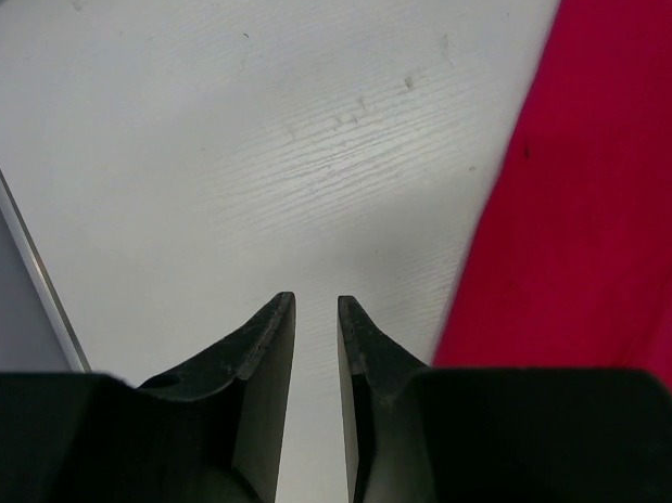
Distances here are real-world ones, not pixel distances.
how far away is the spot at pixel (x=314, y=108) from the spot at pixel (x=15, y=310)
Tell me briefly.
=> About 26.8 cm apart.
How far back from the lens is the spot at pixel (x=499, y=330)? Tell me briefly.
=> It's roughly 25.9 cm from the lens.
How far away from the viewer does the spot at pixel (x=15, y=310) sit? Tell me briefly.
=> It's about 31.2 cm away.
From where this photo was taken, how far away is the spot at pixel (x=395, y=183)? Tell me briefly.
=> That's 25.8 cm.
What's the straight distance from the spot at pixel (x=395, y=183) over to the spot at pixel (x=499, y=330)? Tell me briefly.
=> Just about 11.0 cm.
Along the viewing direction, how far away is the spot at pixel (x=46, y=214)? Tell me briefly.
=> Somewhere near 28.9 cm.
